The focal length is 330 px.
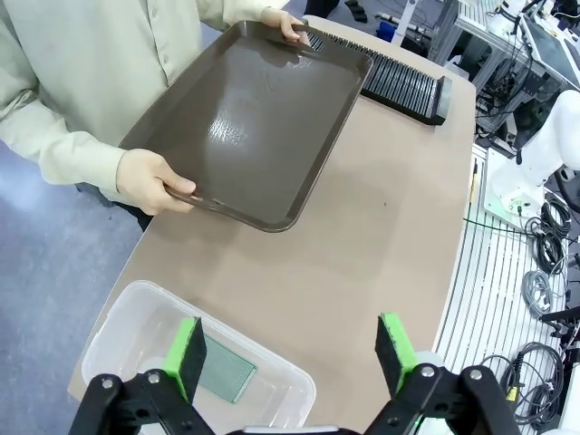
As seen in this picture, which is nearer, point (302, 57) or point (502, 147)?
point (302, 57)

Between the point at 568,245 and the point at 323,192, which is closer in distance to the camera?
the point at 323,192

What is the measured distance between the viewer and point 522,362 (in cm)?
66.4

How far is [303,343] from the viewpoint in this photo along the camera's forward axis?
54.1 cm

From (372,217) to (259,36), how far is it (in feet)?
1.399

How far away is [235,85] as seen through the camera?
51.4 centimetres

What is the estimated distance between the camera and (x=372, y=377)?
0.527 metres

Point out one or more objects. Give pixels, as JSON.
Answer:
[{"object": "clear box", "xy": [119, 336]}]

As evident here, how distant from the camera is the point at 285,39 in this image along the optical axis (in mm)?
549

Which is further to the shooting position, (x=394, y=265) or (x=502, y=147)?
(x=502, y=147)

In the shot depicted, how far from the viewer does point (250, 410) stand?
487 millimetres

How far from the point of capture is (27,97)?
1.132 feet

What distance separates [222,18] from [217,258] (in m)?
0.490

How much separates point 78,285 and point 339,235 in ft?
4.342

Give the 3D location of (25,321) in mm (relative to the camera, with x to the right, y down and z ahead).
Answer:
(-1312, 492, 1187)

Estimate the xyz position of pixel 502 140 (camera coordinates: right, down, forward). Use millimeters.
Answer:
(1492, -571, 1920)

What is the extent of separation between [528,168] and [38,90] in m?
1.111

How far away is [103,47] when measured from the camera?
37.3cm
